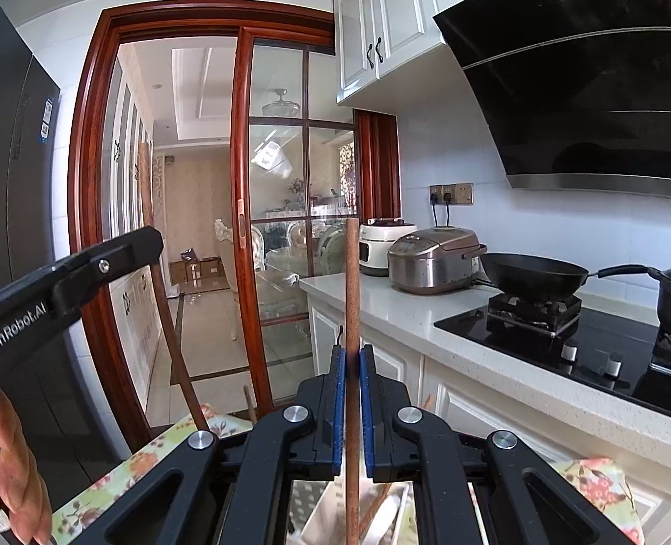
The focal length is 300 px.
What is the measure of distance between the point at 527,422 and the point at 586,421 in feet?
0.455

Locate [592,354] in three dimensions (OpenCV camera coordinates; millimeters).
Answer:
(526, 166, 441)

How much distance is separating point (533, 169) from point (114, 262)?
1.022 meters

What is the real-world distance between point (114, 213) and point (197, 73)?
2.018 meters

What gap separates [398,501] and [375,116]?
5.542ft

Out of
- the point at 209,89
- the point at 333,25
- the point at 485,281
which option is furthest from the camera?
the point at 209,89

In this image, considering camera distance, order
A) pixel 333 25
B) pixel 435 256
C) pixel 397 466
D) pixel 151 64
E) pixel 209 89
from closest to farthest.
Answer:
pixel 397 466, pixel 435 256, pixel 333 25, pixel 151 64, pixel 209 89

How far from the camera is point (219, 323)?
10.493ft

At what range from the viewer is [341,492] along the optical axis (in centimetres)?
23.4

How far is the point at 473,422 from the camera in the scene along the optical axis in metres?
0.556

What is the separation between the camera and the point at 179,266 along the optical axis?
5.037 meters

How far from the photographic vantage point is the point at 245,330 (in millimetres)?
1417

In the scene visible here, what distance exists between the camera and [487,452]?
5.9cm

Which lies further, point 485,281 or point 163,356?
point 163,356

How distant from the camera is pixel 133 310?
1771 mm

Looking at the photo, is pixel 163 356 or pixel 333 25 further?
pixel 163 356

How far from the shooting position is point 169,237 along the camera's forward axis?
5062mm

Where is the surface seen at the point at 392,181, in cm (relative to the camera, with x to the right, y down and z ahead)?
(30.4, -48.7, 155.8)

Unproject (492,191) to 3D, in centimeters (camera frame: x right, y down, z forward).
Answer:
(61.1, -32.5, 105.1)

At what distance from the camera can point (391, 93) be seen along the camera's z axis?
3.826 ft

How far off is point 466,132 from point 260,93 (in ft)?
3.255

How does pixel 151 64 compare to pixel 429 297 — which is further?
pixel 151 64

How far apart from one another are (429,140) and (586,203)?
816 mm
